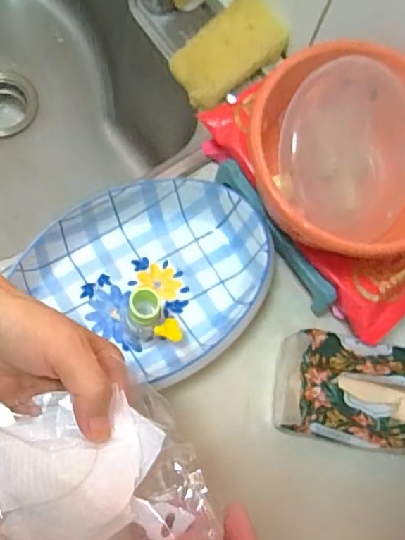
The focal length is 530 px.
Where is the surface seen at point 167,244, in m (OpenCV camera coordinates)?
(-0.036, -0.021, 0.534)

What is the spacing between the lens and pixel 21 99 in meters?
0.852

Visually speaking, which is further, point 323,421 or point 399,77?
point 399,77

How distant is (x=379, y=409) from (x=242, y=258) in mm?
184

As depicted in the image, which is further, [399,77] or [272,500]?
[399,77]

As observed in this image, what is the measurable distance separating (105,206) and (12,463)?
0.978 feet

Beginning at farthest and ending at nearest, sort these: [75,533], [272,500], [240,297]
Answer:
[240,297]
[272,500]
[75,533]

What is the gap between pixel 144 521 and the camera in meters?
0.241

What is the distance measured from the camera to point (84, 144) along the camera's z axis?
84.1 centimetres

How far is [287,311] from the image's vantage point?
21.10 inches

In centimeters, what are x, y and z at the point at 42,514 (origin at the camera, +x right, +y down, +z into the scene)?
(-8.0, 12.4, 24.1)

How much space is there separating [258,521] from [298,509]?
0.039 meters

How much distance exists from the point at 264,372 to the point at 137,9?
1.409 ft

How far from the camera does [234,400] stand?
0.488 meters

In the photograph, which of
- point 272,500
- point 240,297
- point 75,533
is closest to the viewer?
point 75,533

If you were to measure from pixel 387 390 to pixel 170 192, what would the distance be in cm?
26.0

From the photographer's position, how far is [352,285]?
0.490 meters

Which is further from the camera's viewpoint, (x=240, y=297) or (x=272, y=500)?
(x=240, y=297)

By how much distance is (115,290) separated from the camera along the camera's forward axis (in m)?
0.510

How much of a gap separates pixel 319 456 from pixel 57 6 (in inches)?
30.63

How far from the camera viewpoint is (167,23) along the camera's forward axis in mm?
649

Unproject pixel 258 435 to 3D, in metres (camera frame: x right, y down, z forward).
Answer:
(0.052, 0.155, 0.477)

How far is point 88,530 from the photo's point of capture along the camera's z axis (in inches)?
9.28
